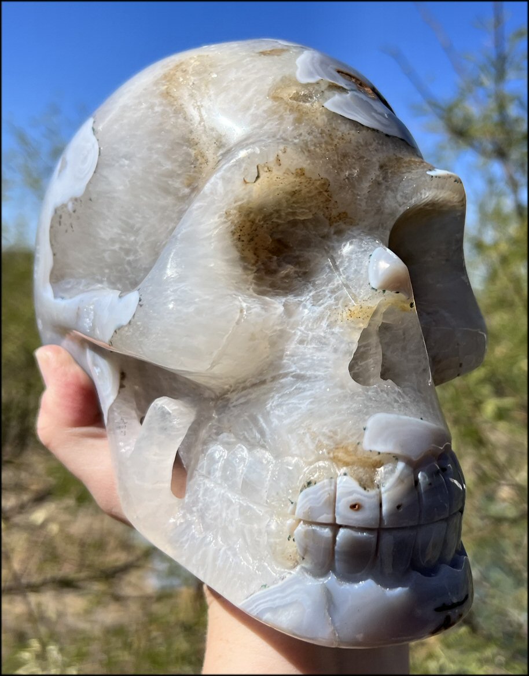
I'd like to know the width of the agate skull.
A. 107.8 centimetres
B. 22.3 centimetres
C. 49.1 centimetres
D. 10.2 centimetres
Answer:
D
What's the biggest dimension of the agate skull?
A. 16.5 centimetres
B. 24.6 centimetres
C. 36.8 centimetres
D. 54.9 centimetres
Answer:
A
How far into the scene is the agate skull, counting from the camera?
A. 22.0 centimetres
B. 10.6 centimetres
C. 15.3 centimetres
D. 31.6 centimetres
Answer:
A
